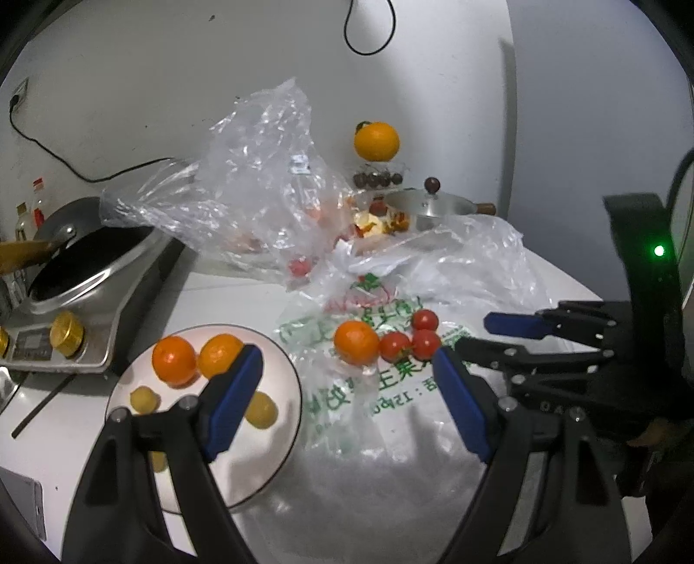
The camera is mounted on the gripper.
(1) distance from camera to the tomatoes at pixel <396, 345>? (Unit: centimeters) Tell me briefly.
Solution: I'd estimate 22.2 centimeters.
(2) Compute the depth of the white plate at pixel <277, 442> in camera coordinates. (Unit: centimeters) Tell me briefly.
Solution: It's 15.3 centimeters away.
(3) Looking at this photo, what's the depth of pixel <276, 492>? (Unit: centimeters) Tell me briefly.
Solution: I'd estimate 12.9 centimeters.
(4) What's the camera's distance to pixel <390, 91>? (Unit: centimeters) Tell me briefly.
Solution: 54.6 centimeters.
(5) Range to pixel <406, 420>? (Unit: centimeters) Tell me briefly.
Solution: Its depth is about 18.0 centimeters.
